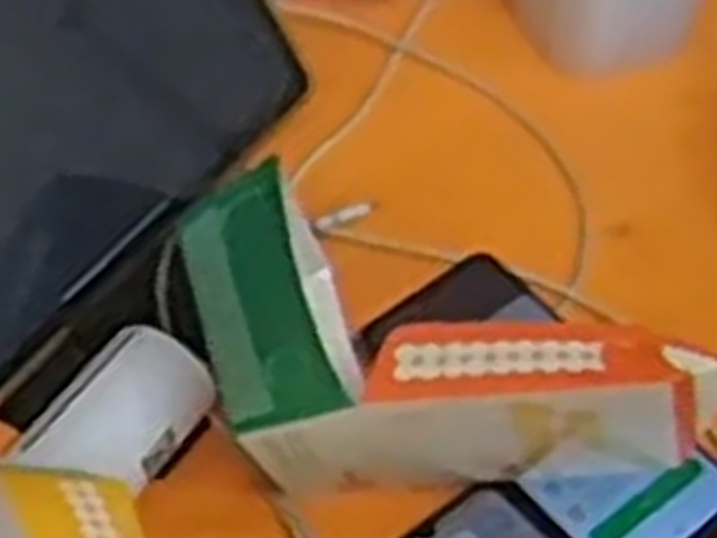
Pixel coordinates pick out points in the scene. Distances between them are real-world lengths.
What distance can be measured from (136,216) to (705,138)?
0.28 m

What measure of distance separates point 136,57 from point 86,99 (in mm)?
30

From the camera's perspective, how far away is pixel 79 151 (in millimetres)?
682

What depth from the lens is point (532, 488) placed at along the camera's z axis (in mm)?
680

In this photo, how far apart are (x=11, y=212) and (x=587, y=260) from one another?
263 mm

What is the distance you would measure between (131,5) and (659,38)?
0.26 meters

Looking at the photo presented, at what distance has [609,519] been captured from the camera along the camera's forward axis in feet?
2.18

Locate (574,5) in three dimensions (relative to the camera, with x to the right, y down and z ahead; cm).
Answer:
(10.4, -12.6, 81.4)

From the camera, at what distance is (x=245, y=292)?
0.60m

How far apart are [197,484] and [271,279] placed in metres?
0.12

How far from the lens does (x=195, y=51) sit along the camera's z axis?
71.9 cm

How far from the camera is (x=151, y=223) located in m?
0.69

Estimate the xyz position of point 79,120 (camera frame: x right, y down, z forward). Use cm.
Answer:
(-11.0, -5.8, 67.9)

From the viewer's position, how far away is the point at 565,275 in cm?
76.9

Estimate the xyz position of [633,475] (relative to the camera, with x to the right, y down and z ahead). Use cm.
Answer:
(11.0, 8.3, 66.8)

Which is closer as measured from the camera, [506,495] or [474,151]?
[506,495]

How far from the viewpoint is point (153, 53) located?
70.4 cm

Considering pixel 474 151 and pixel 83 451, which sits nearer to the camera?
pixel 83 451

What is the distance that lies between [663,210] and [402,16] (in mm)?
166

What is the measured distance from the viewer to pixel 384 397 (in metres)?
0.59
